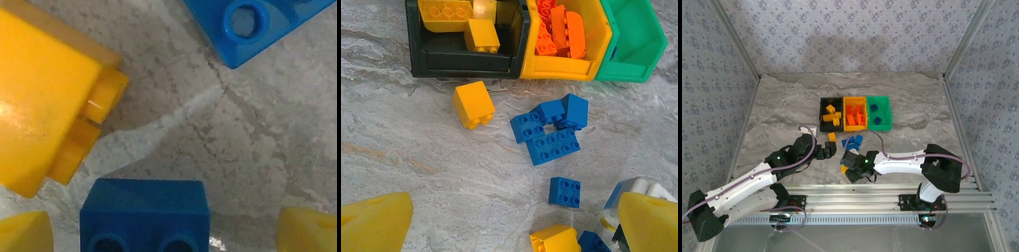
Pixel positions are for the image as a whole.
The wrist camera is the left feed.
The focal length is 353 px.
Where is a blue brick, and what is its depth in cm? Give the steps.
Position in the image: (144, 232)
Edge pixels: (80, 243), (209, 243)
Span in pixels = 209 - 80 = 129 px
Real span ≈ 3.1 cm
Depth = focal length · real span / span in pixels = 353 · 3.1 / 129 = 8.5 cm
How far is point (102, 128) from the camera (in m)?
0.100
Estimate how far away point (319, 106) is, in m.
0.098
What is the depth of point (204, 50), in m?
0.096
